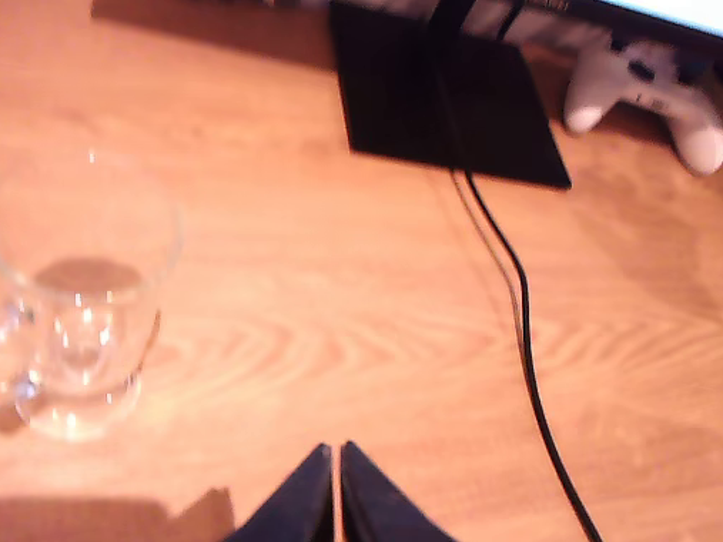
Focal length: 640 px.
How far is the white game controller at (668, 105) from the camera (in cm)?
57.0
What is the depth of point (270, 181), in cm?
41.4
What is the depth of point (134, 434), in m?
0.29
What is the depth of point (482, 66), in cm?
56.5
